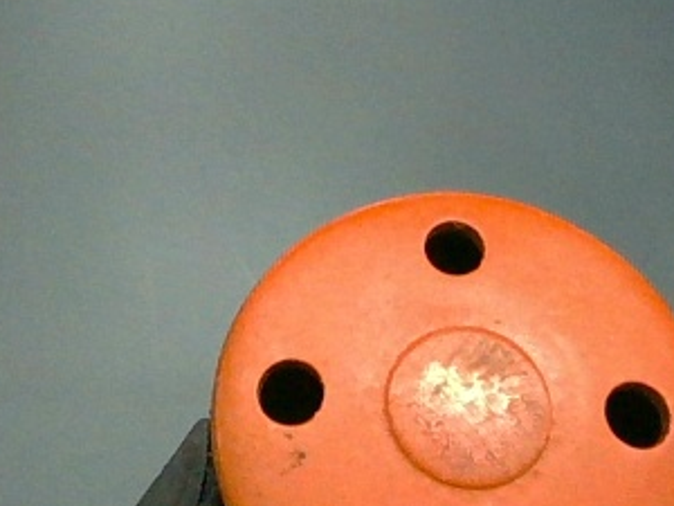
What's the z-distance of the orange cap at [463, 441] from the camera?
Approximately 7.2 cm.
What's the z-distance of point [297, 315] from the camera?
Approximately 7.8 cm.
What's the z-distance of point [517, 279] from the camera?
Approximately 7.8 cm.
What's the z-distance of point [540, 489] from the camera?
Approximately 7.2 cm.
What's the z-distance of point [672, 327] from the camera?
Approximately 7.9 cm.
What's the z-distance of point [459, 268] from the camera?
Approximately 8.3 cm.
